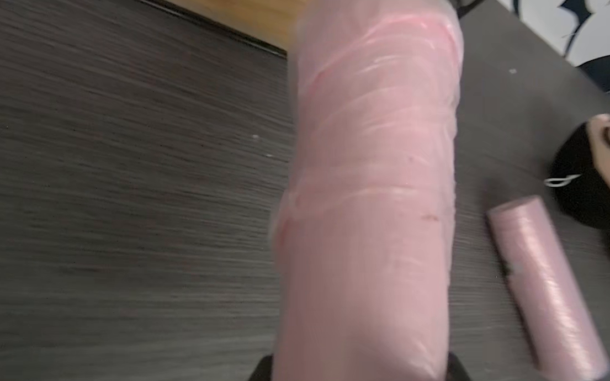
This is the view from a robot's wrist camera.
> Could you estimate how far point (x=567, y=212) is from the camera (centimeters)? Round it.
Somewhere near 39 centimeters.
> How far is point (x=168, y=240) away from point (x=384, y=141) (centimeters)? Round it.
About 13 centimeters.
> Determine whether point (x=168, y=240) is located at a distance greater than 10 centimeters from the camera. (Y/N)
Y
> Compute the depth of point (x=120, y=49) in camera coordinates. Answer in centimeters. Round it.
I'd say 19 centimeters.
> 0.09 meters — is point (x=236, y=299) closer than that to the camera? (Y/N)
N
